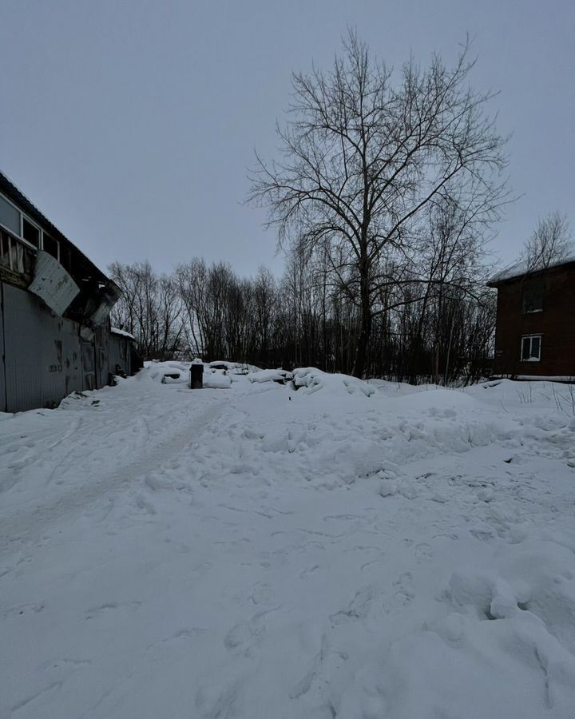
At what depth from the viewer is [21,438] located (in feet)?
19.5

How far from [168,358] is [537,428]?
4233 cm

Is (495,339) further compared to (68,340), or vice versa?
(495,339)

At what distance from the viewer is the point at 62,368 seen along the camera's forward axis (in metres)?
10.6

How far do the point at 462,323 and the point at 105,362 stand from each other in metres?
20.6

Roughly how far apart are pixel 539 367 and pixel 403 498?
2159cm

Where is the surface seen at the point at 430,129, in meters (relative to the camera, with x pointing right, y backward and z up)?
(6.42, -14.28, 10.37)

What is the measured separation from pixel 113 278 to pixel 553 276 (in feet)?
153

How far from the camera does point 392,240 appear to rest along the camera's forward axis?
15.0 metres

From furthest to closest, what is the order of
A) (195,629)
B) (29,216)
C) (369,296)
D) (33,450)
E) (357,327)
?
1. (357,327)
2. (369,296)
3. (29,216)
4. (33,450)
5. (195,629)

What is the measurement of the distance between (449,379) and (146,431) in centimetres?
1841

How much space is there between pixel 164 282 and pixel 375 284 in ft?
125

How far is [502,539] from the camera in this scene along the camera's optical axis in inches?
108

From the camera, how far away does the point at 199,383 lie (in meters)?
15.7

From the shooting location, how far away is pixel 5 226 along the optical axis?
26.3ft

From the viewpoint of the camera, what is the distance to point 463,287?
1404cm

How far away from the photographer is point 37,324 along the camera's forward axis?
909 centimetres

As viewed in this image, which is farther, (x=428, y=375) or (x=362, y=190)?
(x=428, y=375)

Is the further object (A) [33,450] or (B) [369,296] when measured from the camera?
(B) [369,296]

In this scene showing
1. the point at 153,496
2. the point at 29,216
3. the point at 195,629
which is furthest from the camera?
the point at 29,216

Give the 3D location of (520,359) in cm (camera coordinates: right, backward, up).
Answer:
(1518, -2069, 3)

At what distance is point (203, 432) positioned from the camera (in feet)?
22.8

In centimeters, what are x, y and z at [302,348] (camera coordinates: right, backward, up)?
(139, -2983, 101)
